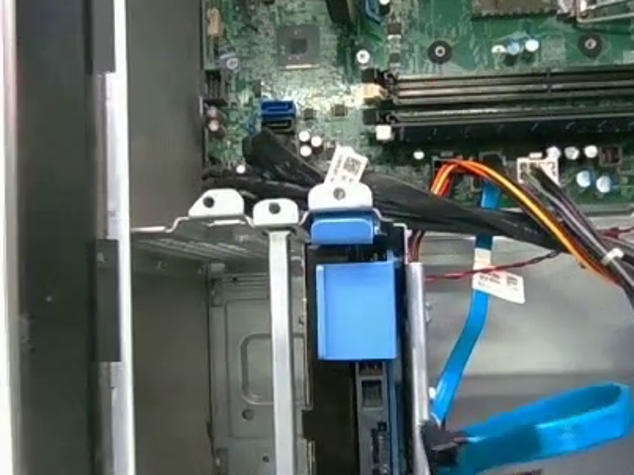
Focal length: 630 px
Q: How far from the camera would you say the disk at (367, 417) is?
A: 0.170 m.
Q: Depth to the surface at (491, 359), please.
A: 0.316 m.
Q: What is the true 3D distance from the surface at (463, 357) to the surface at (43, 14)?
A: 0.187 m.
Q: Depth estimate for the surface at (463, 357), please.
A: 0.249 m.
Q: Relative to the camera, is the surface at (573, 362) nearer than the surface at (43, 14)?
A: No.
